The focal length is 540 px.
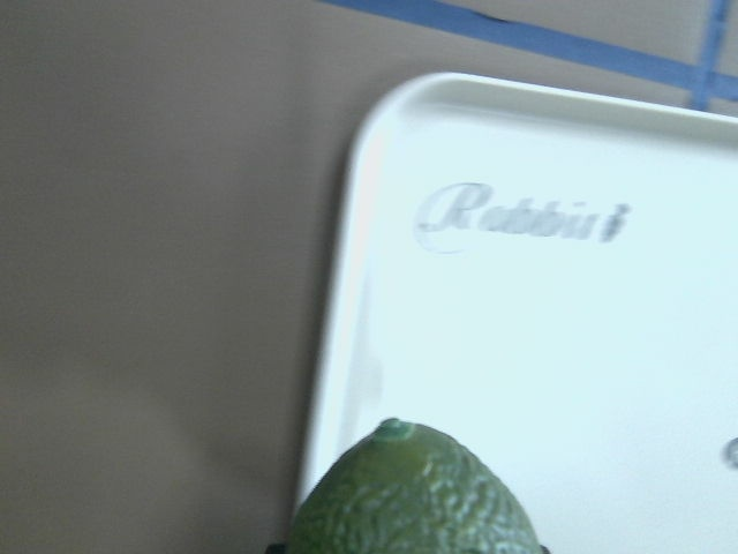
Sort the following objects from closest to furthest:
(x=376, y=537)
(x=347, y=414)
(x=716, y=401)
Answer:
(x=376, y=537), (x=347, y=414), (x=716, y=401)

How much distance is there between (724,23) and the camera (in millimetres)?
221

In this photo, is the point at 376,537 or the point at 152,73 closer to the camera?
the point at 376,537

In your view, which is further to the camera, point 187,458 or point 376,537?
point 187,458

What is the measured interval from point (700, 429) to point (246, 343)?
0.202 m

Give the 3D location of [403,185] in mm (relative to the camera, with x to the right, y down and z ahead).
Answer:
(12, -35, 201)

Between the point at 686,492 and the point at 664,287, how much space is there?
0.310 feet

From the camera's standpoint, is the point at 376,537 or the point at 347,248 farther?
the point at 347,248

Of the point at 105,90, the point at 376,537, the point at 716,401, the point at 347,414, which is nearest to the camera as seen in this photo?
the point at 376,537

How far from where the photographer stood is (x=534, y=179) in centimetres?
21.0

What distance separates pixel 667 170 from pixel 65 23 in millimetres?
231

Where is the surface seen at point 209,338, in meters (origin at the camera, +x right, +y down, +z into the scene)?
(-0.058, 0.021, 0.195)

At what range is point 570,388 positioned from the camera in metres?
0.223

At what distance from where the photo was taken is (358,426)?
20.7 centimetres

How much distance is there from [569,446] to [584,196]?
0.341ft

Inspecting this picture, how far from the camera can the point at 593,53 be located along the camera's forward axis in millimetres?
211

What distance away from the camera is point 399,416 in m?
0.210

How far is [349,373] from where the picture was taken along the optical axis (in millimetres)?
203

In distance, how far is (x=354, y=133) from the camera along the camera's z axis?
0.643ft

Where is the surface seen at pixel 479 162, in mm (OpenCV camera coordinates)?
(42, -45, 205)

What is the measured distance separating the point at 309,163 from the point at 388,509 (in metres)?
0.125

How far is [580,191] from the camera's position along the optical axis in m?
0.215

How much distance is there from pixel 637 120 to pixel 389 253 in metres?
0.112
